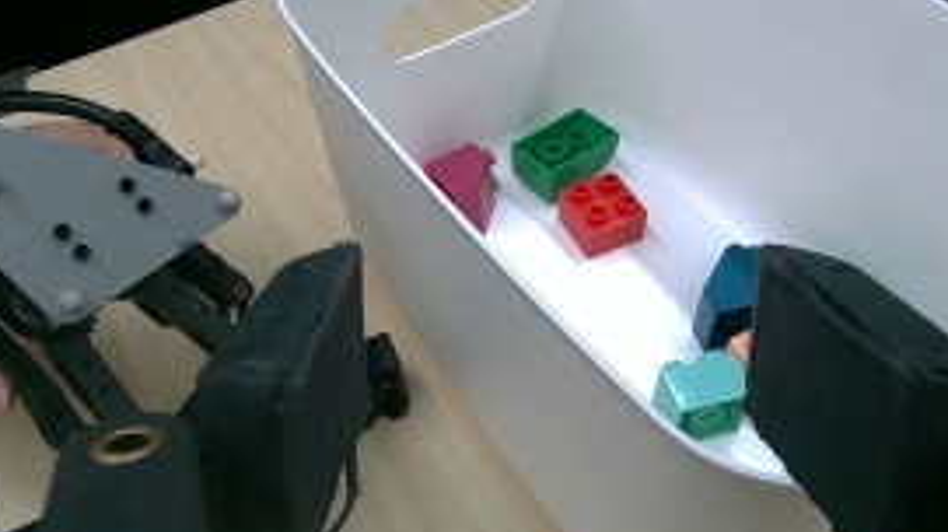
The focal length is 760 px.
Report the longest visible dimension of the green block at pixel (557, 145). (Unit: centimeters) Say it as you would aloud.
five centimetres
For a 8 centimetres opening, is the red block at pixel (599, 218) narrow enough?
yes
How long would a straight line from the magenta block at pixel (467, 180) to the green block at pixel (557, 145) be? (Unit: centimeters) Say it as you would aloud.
six centimetres
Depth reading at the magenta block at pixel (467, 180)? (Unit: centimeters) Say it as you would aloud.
thirty-seven centimetres
